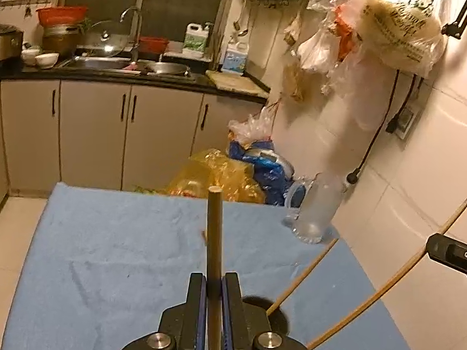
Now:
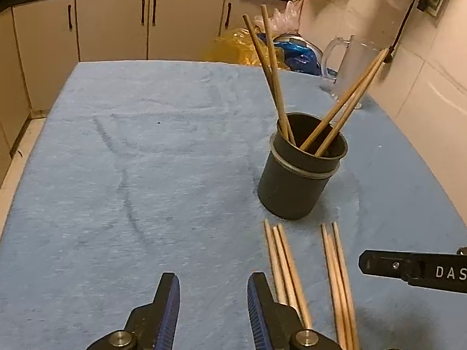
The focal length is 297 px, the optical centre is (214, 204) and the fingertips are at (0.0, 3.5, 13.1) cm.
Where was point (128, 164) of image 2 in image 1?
[101, 322]
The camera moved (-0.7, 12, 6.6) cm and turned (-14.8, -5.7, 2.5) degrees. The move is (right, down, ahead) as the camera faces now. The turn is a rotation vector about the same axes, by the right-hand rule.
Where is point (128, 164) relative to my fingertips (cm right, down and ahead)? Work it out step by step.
In image 1: (101, 322)
Lens distortion: too large to triangulate
Estimated depth ≈ 36.2 cm
Right of the camera ≈ -10.8 cm
Down from the camera ≈ -5.1 cm
From the fingertips = (right, down, depth) - fingertips = (-10.8, -5.1, 36.2) - (0.0, 3.5, 13.1) = (-10.8, -8.6, 23.1) cm
Is that point where the fingertips would close? no
